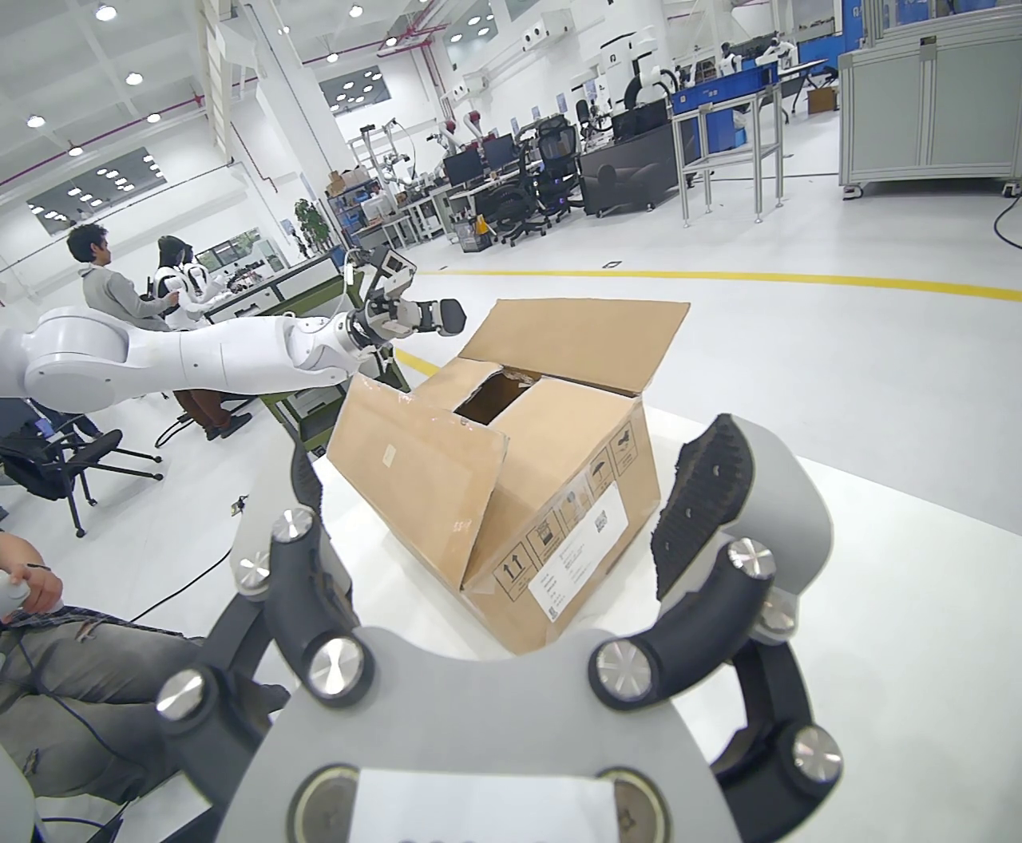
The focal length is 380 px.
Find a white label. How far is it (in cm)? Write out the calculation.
Pixel: (577, 544)
Endpoints: (539, 605), (622, 502)
Apparent size = √((622 - 539)² + (605 - 502)²) = 132 px
Real size ≈ 12.5 cm
Depth = focal length · real size / apparent size = 380 · 12.5 / 132 = 36.0 cm
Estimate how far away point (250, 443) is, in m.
2.49
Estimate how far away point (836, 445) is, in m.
1.08
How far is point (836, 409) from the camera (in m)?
1.18
